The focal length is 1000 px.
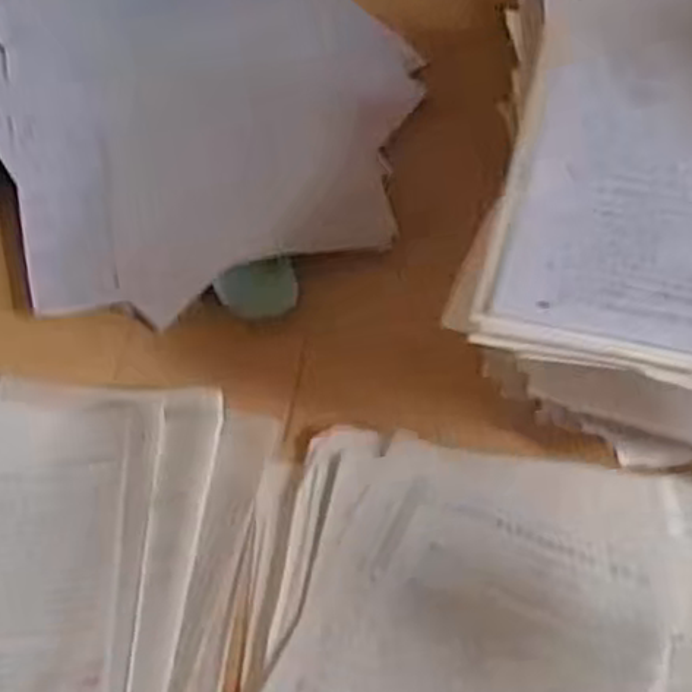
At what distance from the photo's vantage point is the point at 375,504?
60.2cm

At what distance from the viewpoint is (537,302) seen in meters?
0.441

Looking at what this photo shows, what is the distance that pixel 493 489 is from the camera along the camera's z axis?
598 mm

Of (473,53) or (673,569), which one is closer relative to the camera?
(673,569)

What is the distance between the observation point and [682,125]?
0.538 meters

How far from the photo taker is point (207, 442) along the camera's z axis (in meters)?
0.578

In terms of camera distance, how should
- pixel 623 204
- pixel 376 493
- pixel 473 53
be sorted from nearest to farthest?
1. pixel 623 204
2. pixel 376 493
3. pixel 473 53

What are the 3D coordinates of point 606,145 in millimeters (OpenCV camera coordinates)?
(132, -101, 528)

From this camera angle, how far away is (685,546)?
1.918ft

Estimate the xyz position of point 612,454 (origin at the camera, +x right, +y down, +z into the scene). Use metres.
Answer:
(0.158, 0.065, 0.606)

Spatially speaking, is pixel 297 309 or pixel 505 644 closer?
pixel 505 644

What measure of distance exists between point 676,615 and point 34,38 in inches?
24.49

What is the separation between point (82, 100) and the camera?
77.0cm

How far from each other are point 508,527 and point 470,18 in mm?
475

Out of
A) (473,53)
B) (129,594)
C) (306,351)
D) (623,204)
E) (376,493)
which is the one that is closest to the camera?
(623,204)

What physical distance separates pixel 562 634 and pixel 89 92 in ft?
1.716

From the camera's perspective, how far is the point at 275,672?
0.549 m

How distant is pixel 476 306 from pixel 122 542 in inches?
10.04

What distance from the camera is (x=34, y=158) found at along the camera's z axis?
2.408 ft

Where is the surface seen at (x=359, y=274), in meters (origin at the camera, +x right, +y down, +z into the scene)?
(0.009, -0.050, 0.710)

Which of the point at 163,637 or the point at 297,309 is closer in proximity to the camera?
the point at 163,637

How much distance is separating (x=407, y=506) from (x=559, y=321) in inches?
7.96

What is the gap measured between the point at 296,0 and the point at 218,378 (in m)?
0.343
